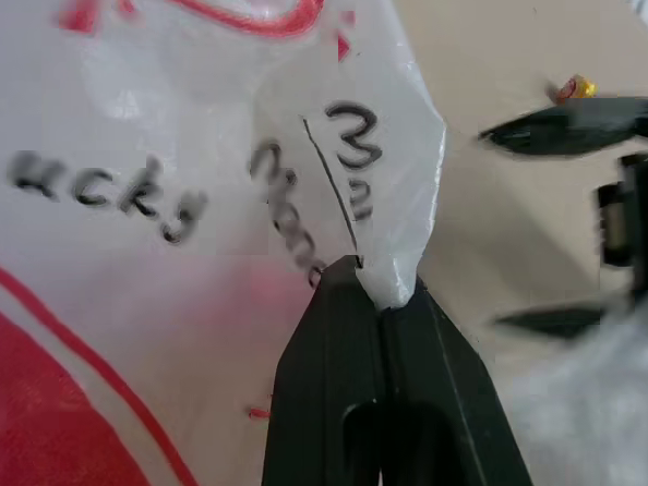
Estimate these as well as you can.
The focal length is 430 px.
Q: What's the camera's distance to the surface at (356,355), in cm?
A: 6.2 cm
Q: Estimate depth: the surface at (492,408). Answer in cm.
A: 5.9 cm
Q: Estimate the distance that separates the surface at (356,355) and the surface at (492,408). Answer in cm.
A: 2.0 cm
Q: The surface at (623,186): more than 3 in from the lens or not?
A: yes
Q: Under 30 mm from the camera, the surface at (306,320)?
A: no
